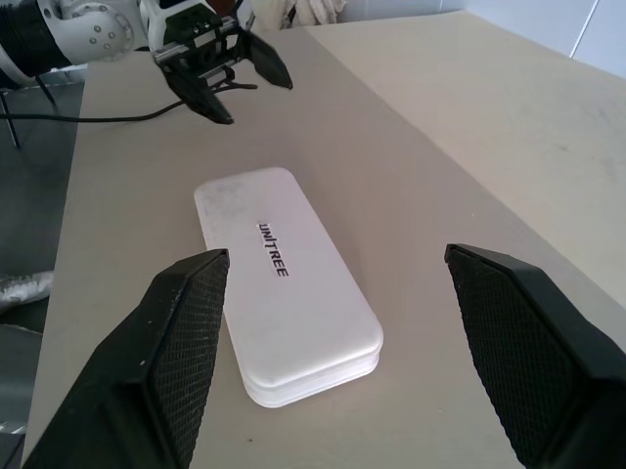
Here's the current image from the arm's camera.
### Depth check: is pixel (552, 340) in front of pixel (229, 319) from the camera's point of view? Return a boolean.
True

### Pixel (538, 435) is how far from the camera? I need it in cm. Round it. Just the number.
6

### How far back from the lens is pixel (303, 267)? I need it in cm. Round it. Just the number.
27

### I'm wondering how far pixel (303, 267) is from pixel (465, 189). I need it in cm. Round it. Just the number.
20

